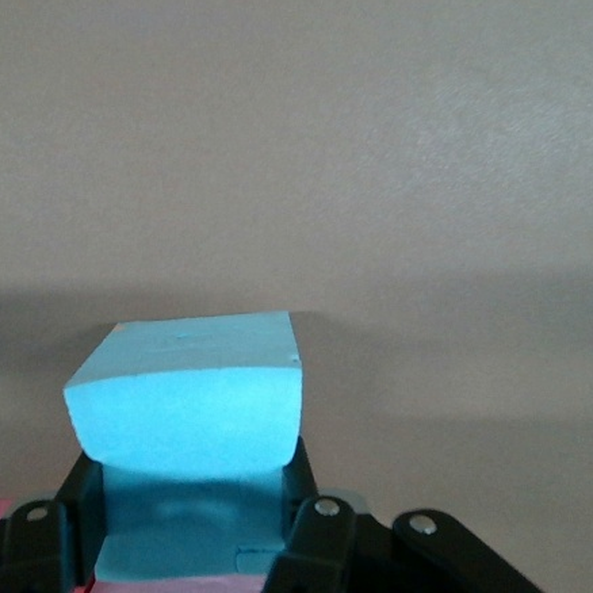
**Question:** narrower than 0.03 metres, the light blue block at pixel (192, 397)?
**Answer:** no

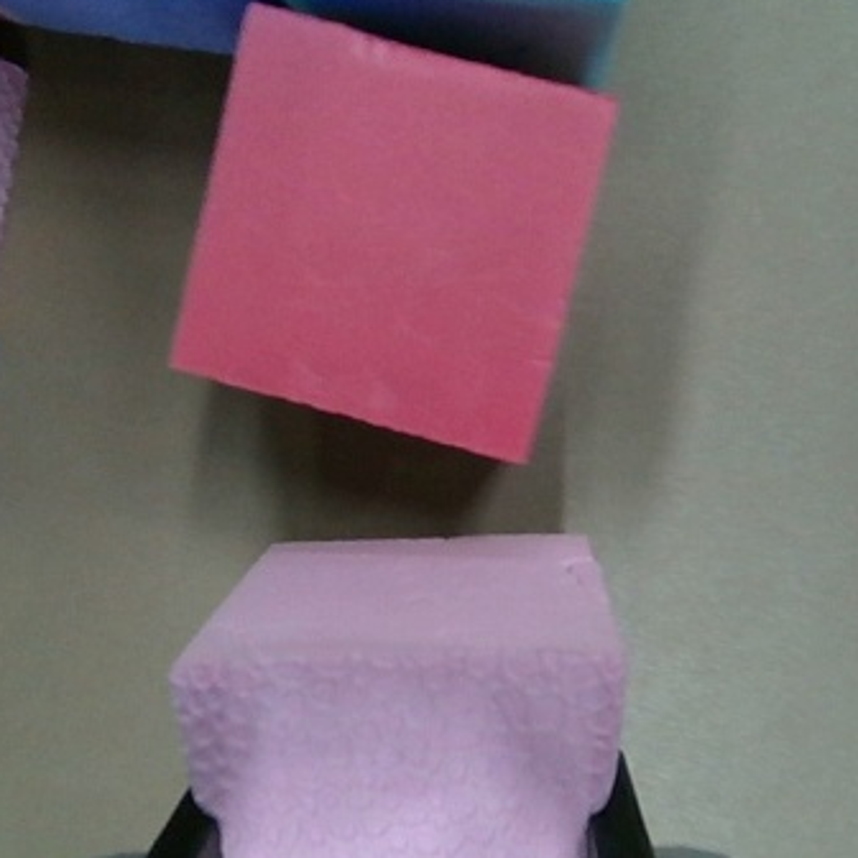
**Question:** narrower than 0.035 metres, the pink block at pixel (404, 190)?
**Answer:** no

